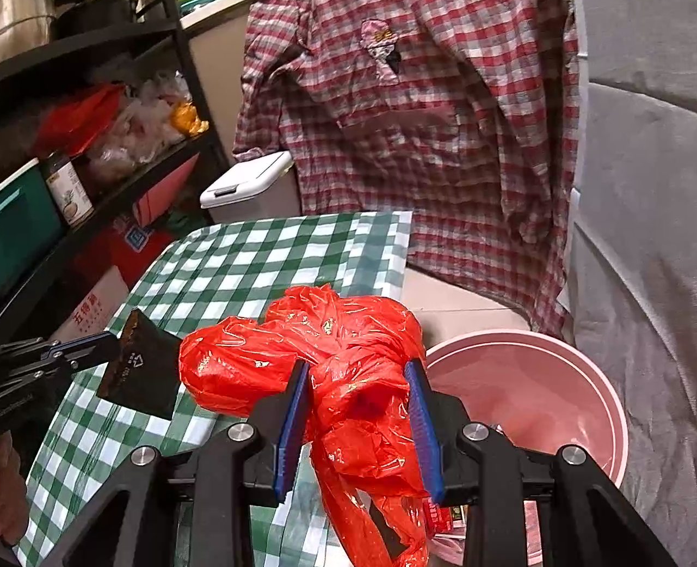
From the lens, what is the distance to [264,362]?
0.121 metres

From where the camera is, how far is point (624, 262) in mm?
258

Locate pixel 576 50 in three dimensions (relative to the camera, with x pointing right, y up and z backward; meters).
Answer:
(0.288, 0.301, -0.272)

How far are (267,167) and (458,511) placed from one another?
79.8cm

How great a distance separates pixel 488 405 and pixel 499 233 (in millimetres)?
376

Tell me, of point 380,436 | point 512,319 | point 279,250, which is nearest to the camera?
point 380,436

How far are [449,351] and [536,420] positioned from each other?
0.574 ft

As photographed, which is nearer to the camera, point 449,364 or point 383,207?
point 449,364

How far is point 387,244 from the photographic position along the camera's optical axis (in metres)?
0.457

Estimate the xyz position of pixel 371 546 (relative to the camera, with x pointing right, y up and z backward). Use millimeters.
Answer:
(7, -93, -92)

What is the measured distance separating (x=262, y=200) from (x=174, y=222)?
0.310m

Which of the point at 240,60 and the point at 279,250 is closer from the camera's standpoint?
the point at 279,250

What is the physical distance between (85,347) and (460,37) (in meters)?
0.569

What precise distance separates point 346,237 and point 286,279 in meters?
0.110

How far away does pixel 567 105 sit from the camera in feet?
1.124

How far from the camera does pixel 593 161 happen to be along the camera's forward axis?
11.80 inches

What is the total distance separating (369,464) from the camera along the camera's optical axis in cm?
9.7

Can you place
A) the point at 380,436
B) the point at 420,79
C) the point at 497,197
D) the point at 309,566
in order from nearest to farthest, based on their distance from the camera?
1. the point at 380,436
2. the point at 309,566
3. the point at 420,79
4. the point at 497,197

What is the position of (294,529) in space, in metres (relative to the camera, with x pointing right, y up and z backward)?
(-0.042, -0.183, -0.197)

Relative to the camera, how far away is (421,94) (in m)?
0.566

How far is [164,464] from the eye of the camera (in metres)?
0.064

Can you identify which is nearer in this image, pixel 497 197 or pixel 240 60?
pixel 497 197

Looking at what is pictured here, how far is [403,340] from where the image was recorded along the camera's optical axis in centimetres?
12.4
